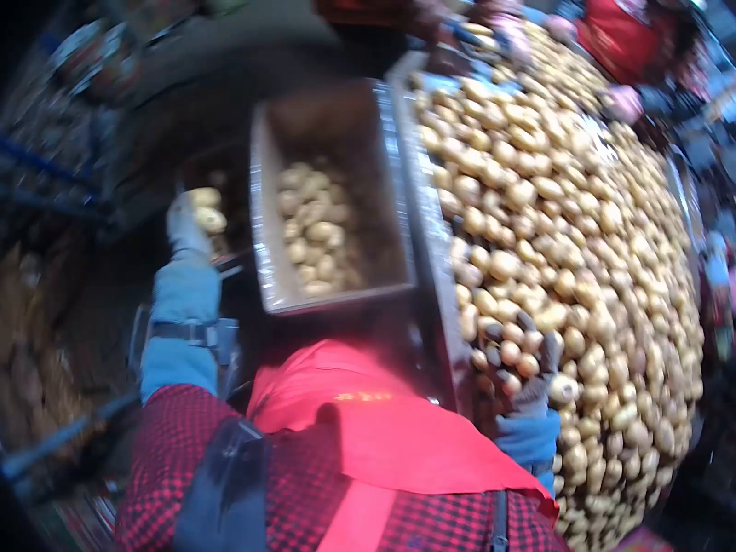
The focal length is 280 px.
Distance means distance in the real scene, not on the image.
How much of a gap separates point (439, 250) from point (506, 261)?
12.5 centimetres

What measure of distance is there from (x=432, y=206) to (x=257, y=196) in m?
0.291

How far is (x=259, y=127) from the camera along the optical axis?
447 millimetres

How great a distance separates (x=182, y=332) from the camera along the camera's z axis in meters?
0.305

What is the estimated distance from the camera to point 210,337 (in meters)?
0.345

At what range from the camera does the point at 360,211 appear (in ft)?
2.182

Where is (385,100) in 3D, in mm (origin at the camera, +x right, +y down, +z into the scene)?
(26, -322, 447)

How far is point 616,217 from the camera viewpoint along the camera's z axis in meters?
0.432

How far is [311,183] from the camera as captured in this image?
60.7cm

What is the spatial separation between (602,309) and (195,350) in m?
0.621

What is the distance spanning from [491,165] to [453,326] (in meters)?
0.276

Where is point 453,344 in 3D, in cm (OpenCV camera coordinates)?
(12.8, 10.3, 40.5)

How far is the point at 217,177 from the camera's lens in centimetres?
61.1

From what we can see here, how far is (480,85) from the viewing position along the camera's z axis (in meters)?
0.481

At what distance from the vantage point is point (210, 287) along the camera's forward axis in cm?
35.8

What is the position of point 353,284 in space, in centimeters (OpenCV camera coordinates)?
(-3.2, 1.9, 61.9)

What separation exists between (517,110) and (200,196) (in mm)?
601
